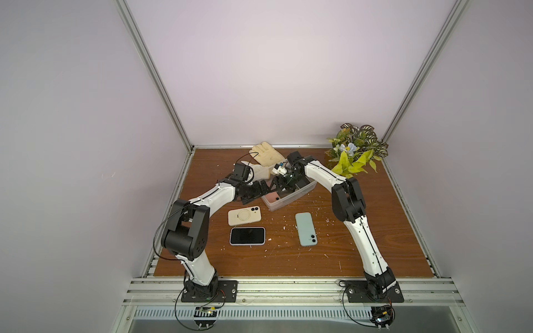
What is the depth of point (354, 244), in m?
0.696
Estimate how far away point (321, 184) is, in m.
0.754
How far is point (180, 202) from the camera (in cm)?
50.8
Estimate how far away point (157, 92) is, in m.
0.954
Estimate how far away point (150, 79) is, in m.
0.903
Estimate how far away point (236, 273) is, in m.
0.803
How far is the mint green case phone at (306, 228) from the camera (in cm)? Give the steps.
Edge pixels: (303, 212), (309, 245)
True span ≈ 14.8 cm
Apparent span = √((309 - 303)² + (245 - 212)²) = 34 px
Focal length ≈ 200 px
Depth = focal length · true span / apparent span = 200 · 14.8 / 34 = 87.1 cm
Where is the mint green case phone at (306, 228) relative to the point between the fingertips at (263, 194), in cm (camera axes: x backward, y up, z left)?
4.2, -14.6, -19.9
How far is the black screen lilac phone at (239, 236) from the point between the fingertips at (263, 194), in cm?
21.1
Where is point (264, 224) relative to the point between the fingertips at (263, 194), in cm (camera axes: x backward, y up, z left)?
2.3, -13.4, -0.9
